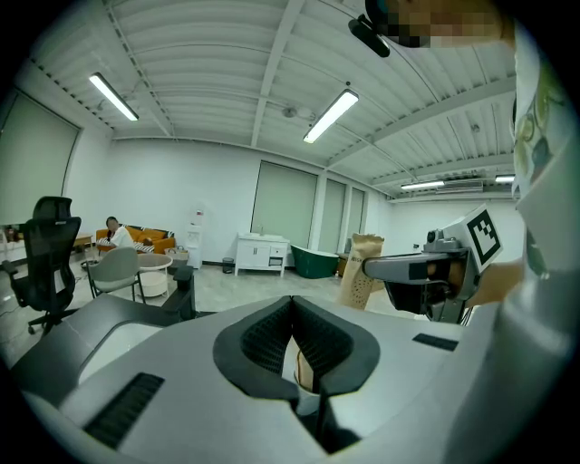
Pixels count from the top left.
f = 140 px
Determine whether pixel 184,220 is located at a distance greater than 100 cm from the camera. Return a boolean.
true
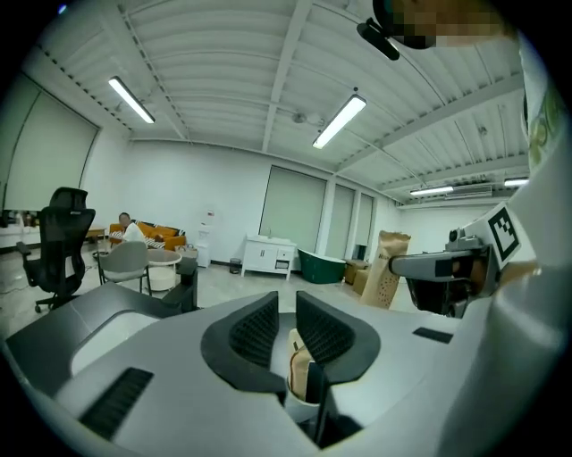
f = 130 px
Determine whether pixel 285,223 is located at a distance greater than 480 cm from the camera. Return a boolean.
false
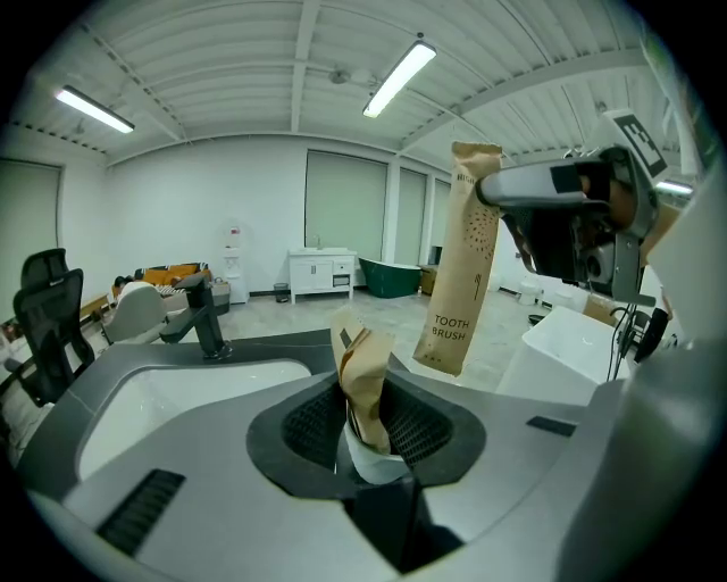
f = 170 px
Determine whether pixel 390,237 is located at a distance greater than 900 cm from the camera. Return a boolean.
false
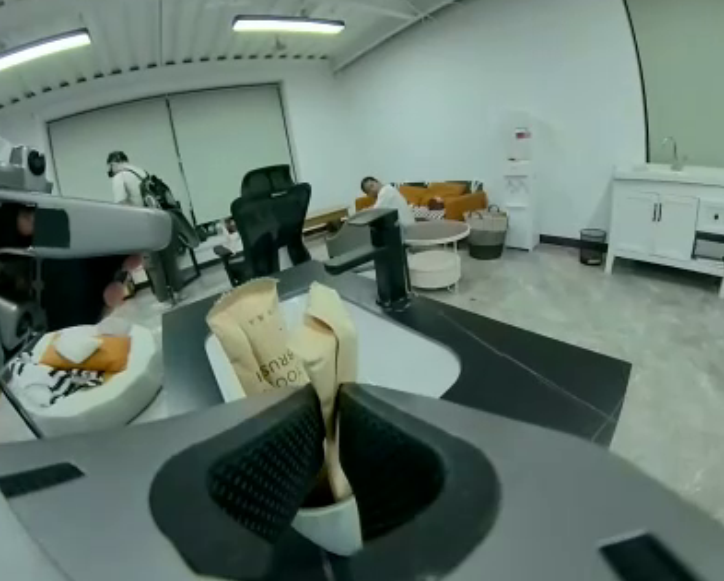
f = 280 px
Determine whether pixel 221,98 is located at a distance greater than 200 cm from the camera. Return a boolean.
true
